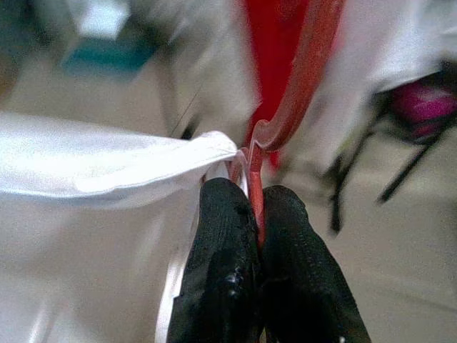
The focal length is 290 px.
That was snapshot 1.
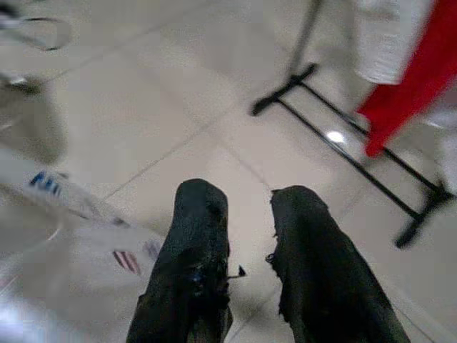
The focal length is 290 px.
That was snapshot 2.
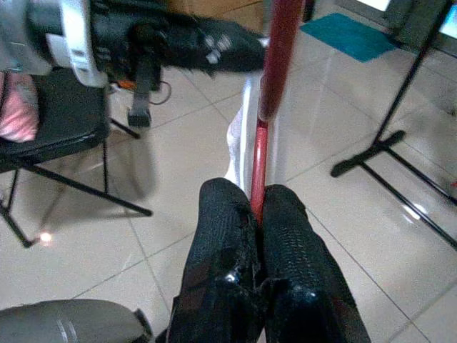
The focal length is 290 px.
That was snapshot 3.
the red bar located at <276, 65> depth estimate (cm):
7.1
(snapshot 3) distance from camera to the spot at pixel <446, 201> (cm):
95.5
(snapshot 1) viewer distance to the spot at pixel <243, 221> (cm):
6.9
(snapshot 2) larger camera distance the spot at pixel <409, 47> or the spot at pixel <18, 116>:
spot at pixel <18, 116>
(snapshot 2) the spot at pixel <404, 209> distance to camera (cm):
92.7
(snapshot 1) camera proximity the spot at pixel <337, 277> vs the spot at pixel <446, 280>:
spot at pixel <337, 277>
